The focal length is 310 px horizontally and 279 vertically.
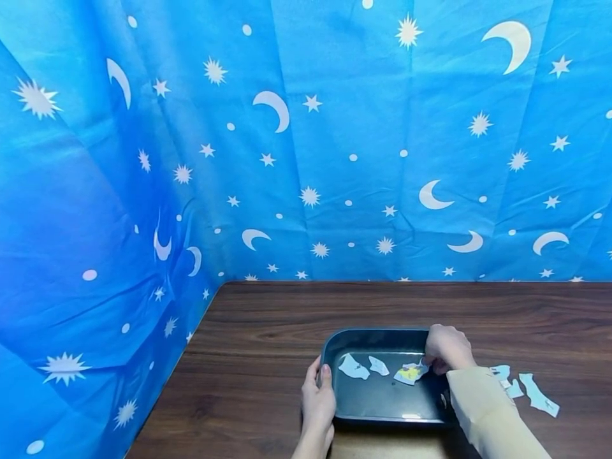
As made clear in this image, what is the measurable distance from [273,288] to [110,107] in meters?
0.517

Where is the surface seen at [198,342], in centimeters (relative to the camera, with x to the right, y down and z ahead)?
(-22.3, 26.3, 68.8)

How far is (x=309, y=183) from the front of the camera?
2.002ft

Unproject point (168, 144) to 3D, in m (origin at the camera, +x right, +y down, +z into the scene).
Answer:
(-0.237, -0.165, 0.579)

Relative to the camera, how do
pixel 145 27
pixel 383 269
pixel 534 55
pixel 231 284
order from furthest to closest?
1. pixel 231 284
2. pixel 383 269
3. pixel 145 27
4. pixel 534 55

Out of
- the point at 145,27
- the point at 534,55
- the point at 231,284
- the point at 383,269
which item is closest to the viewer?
the point at 534,55

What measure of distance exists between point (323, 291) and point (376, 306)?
0.134 m

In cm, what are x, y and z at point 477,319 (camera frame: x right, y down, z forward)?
(35.0, 20.4, 60.4)

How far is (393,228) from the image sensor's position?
0.639 metres

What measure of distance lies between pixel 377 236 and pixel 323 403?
35.8cm

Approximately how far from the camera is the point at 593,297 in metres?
0.601

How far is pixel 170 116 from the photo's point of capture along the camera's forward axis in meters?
0.565

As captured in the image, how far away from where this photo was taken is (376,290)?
28.49 inches

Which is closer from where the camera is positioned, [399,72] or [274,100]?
[399,72]

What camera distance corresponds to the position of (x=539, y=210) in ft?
1.804

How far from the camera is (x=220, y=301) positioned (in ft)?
2.578

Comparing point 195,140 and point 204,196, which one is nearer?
point 195,140

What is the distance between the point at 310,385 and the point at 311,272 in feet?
1.036

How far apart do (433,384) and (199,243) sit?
557mm

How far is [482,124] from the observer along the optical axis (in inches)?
18.74

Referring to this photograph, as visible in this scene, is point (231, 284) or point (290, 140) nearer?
point (290, 140)

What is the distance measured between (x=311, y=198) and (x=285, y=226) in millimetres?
105

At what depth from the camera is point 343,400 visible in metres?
0.527
